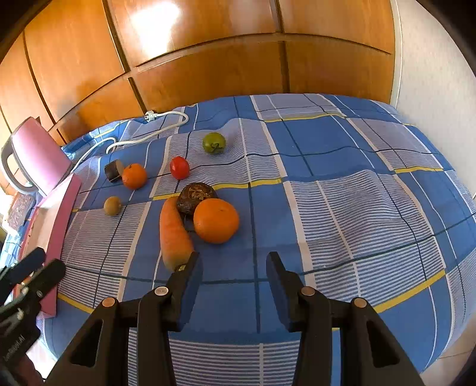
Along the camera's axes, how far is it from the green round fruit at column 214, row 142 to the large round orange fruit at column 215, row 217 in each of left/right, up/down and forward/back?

0.5 in to the right / 3.8 in down / 3.4 in back.

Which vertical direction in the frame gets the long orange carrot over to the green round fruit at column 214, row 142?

Up.

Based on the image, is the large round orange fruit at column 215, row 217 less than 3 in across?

Yes.

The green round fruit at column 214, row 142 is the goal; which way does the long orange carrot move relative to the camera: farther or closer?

Farther.

